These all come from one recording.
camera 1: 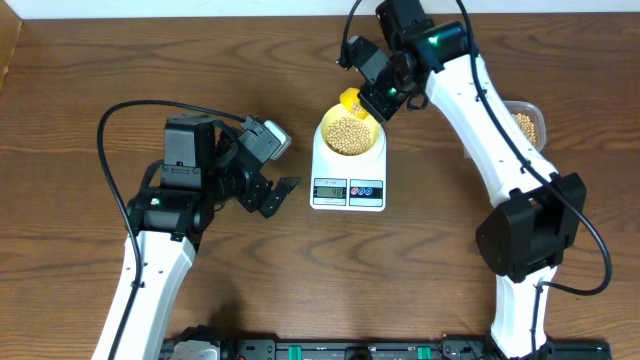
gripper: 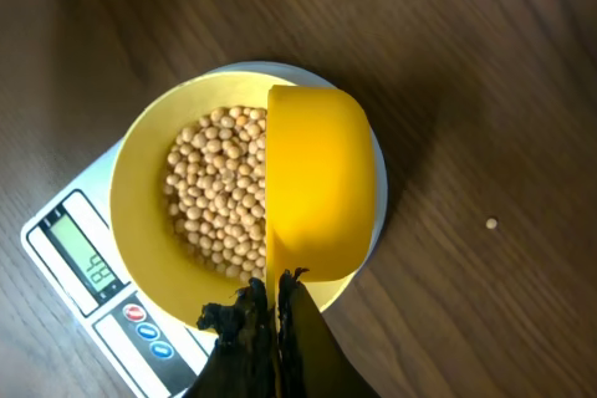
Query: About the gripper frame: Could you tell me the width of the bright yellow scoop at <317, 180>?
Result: To grasp the bright yellow scoop at <317, 180>, the gripper must open about 31 mm.
